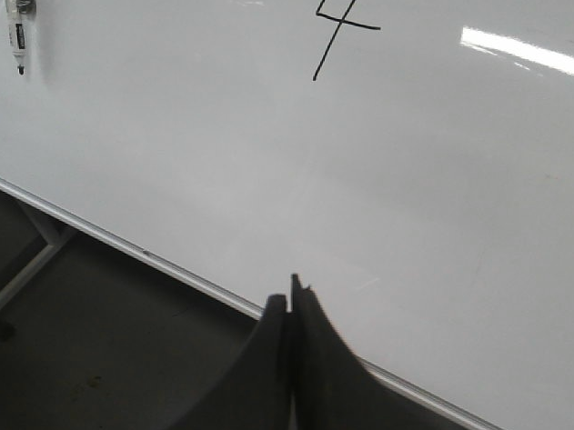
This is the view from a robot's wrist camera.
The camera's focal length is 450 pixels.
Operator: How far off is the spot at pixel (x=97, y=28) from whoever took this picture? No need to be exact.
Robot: ~19 in
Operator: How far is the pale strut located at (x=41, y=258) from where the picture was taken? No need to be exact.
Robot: ~50 in
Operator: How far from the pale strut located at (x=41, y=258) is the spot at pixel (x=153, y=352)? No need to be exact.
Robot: ~17 in
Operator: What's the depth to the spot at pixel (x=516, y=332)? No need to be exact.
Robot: ~16 in
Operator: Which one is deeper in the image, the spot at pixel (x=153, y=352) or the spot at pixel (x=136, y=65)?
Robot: the spot at pixel (x=153, y=352)
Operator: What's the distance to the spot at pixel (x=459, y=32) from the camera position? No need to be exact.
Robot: ~14 in
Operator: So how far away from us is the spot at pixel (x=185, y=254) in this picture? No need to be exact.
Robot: ~21 in
